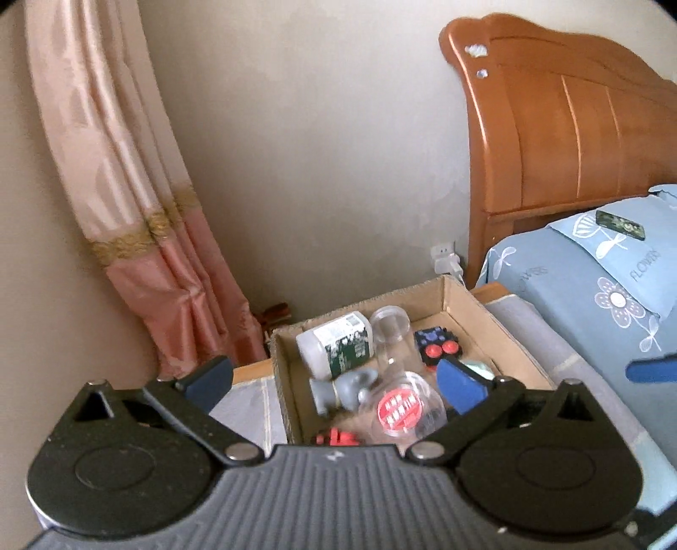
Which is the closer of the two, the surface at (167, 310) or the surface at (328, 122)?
The surface at (167, 310)
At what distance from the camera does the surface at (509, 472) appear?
4.7 cm
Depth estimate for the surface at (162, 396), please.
8.0 cm
